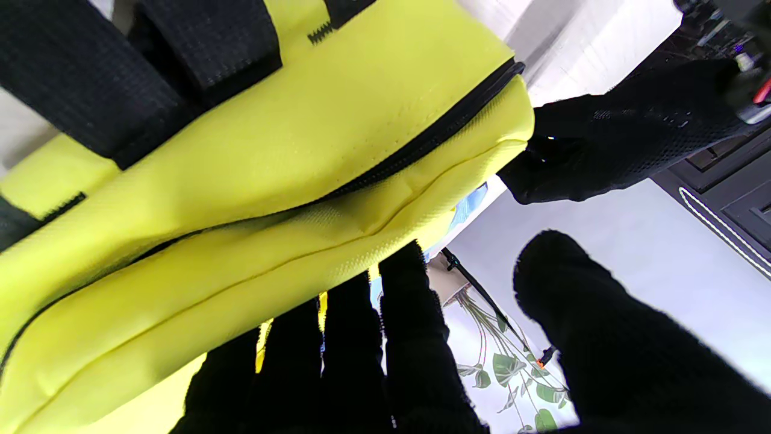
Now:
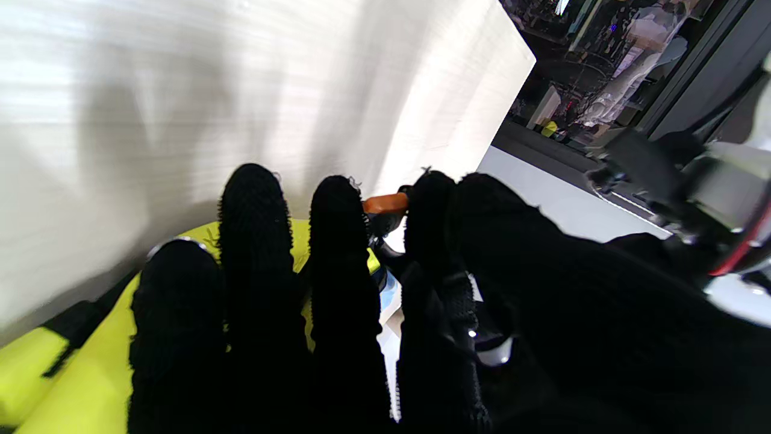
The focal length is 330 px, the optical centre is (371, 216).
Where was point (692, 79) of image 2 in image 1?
out of view
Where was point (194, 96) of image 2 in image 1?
out of view
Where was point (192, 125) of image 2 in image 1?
out of view
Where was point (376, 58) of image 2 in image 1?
out of view
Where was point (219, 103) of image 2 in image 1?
out of view
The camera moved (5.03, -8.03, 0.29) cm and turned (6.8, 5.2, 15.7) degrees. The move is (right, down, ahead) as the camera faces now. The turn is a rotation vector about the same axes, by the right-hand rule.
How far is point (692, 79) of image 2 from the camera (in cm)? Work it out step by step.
In image 1: out of view, so can't triangulate
Depth by eye ≈ 78.1 cm
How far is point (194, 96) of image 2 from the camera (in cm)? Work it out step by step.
In image 1: out of view, so can't triangulate
Depth by eye ≈ 11.3 cm
